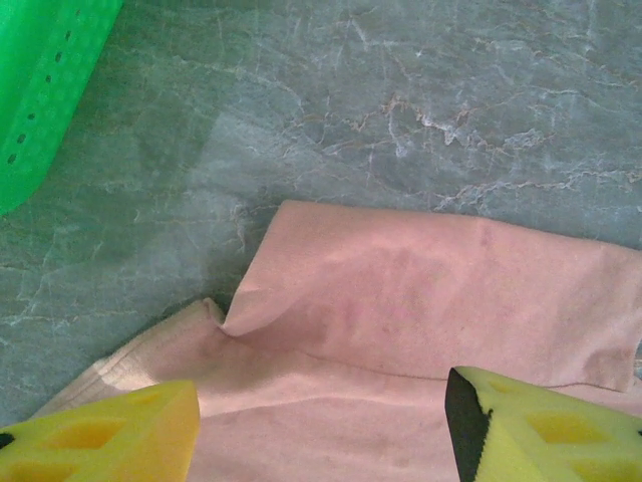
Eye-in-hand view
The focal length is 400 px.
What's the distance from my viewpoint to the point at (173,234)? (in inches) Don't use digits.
seven inches
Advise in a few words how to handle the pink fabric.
Pinch an edge and lift gently.
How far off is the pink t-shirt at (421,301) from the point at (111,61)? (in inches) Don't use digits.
seven inches
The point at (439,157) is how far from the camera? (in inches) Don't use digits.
seven inches
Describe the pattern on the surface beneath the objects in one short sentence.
It is grey with pale, irregular veins like natural stone.
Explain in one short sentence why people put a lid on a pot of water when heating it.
A lid traps heat and steam, so the water boils sooner.
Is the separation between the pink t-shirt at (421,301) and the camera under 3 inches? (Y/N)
N
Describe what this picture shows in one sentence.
A piece of pink fabric, possibly a garment, lies on a grey stone-like surface between two yellow gripper fingers, with part of a green plastic container with holes at the top left.
